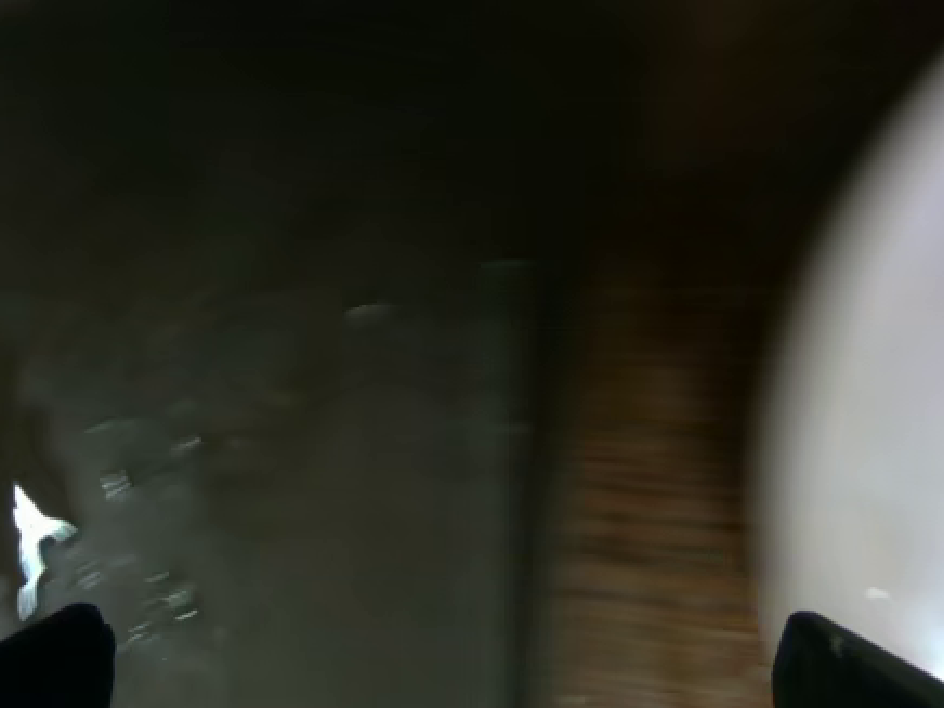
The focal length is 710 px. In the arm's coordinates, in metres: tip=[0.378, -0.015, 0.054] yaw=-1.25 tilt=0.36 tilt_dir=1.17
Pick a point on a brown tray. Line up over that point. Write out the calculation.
Brown tray: pixel (189, 325)
Spot straight below the gripper: (516, 498)
Offset right in the picture ≈ -0.079 m
Offset up in the picture ≈ 0.035 m
Picture right, in the arm's axes = (cos(yaw), sin(yaw)) = (cos(-1.25), sin(-1.25)) = (0.315, -0.949)
Picture up, in the arm's axes = (-sin(yaw), cos(yaw)) = (0.949, 0.315)
Move = offset right * picture right + offset up * picture up = -0.079 * (0.315, -0.949) + 0.035 * (0.949, 0.315) = (0.008, 0.086) m
Target = tip + move = (0.378, -0.015) + (0.008, 0.086) = (0.386, 0.071) m
Distance to move = sqrt(0.008^2 + 0.086^2) = 0.086 m
Already lined up (within 0.02 m)? 0.086 >= 0.02, so no
